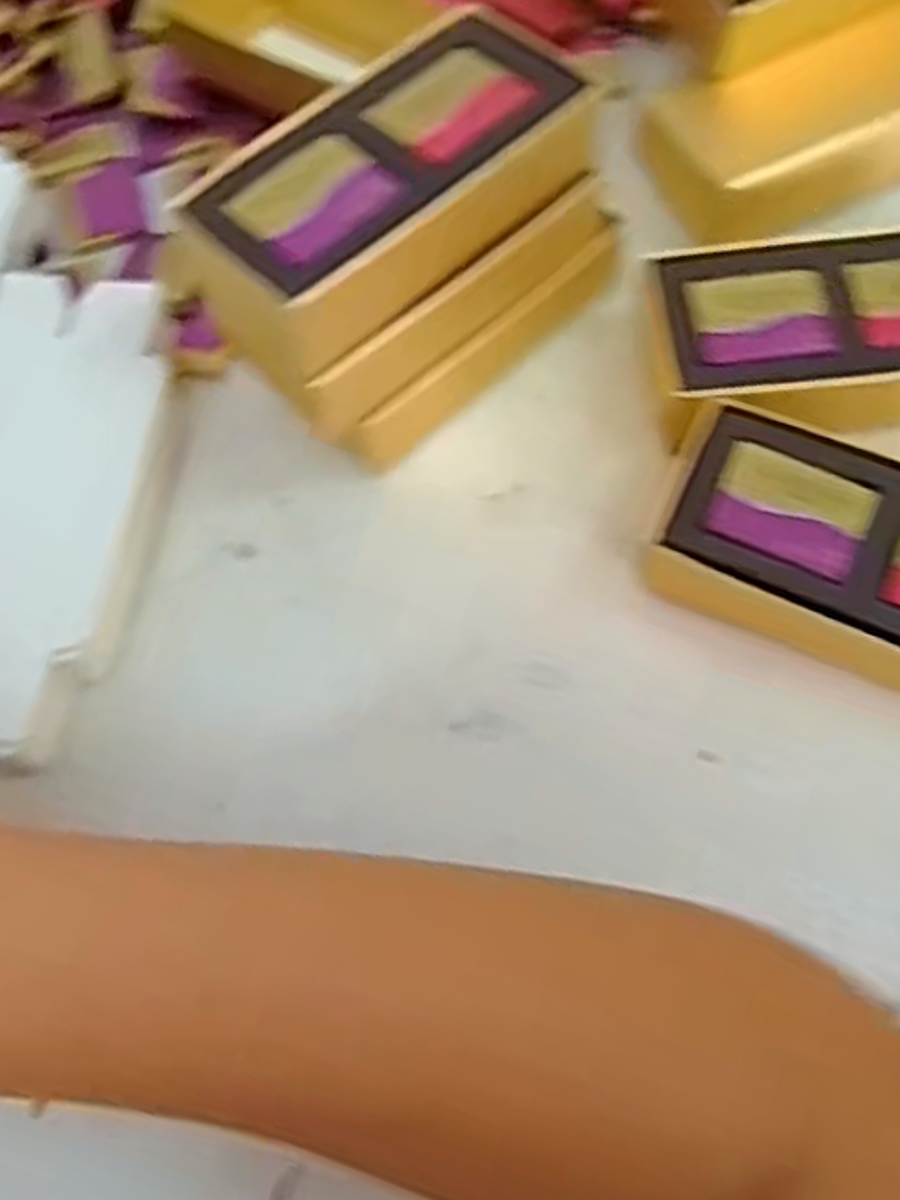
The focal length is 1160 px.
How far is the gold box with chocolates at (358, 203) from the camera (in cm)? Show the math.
Edges: (212, 323), (570, 60)
Actual span ≈ 12.7 cm
Span in the image = sqrt((570 - 212)^2 + (323 - 60)^2) = 444 px
Distance from the camera = focal length * actual span / span in the image = 1160 * 12.7 / 444 = 33.2 cm
